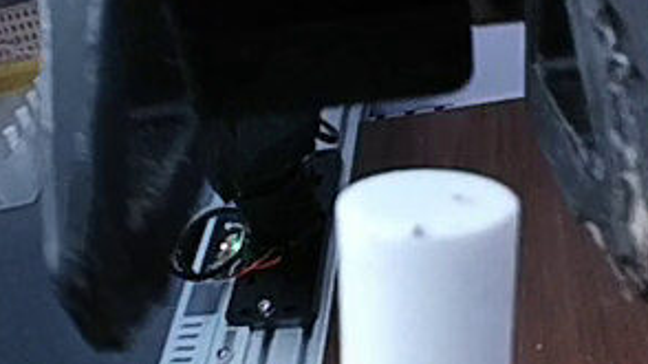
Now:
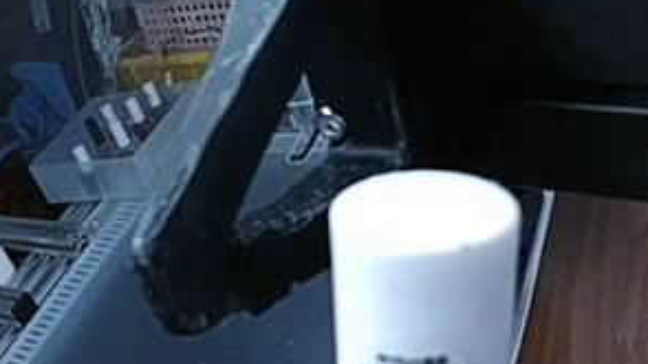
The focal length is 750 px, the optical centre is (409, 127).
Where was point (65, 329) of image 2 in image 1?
out of view
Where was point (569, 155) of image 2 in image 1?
moved
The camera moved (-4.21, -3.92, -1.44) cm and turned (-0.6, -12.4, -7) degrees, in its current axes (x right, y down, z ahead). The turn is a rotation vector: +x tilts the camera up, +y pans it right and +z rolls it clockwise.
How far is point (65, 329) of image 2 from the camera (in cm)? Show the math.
In image 1: out of view, so can't triangulate
Estimated depth ~ 67.4 cm
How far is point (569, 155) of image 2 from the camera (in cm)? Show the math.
In image 1: it moved, so can't triangulate
Estimated depth ~ 13.6 cm
